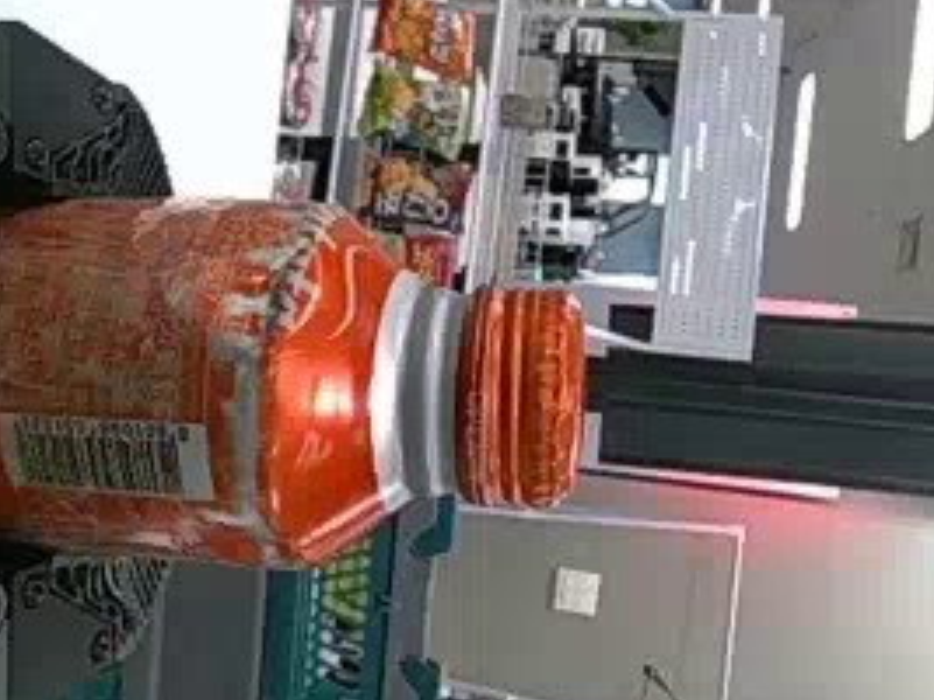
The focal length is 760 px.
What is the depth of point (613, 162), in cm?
821.2
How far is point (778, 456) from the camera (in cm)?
151.6
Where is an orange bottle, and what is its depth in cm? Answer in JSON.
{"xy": [145, 379], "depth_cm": 11.6}
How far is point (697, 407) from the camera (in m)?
1.480
